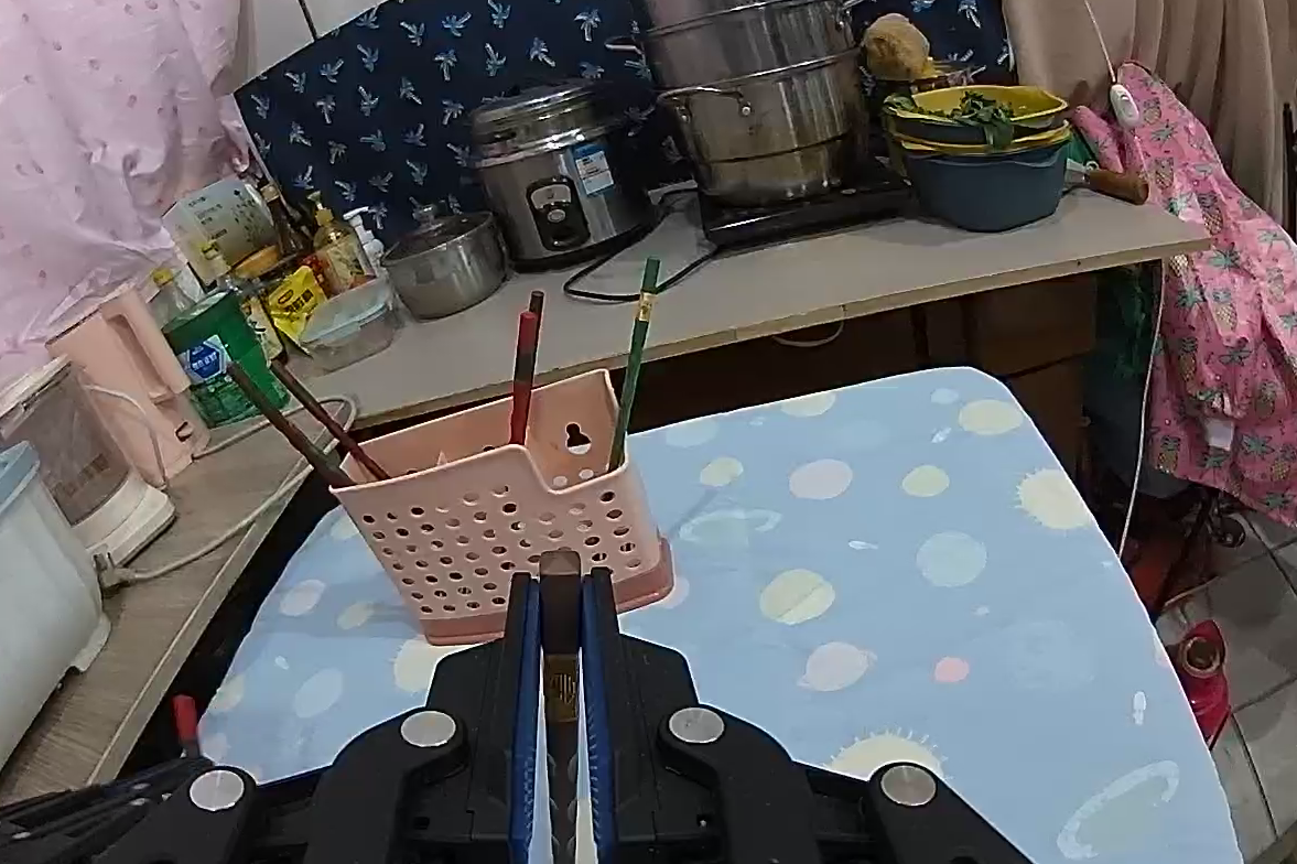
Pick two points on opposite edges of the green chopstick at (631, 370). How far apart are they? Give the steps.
Real span: about 13.2 cm
Endpoints: (613, 469), (654, 256)
Apparent span = sqrt((654 - 613)^2 + (469 - 256)^2) = 217 px
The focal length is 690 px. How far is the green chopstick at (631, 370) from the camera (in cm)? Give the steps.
Distance = focal length * real span / apparent span = 690 * 13.2 / 217 = 42.0 cm
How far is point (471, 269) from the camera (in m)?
0.975
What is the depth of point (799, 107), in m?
0.723
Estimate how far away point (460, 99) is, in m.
1.135
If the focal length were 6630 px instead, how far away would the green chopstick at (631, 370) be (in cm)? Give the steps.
Distance = focal length * real span / apparent span = 6630 * 13.2 / 217 = 403.3 cm
